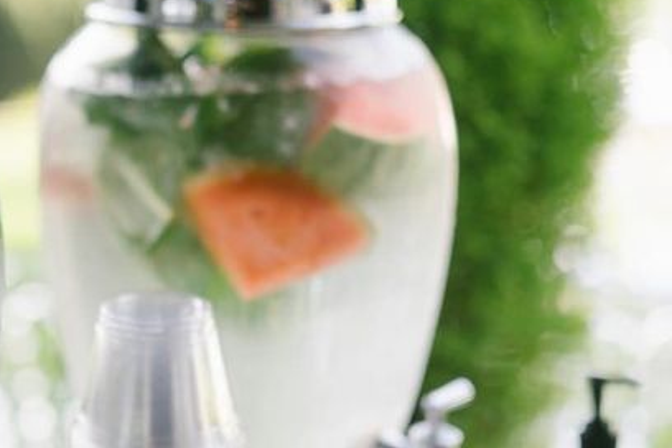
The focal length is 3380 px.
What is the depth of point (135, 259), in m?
1.859
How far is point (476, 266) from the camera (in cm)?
262.0
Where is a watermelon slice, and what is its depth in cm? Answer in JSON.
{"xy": [270, 226], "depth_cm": 183.1}
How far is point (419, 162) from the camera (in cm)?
186.2
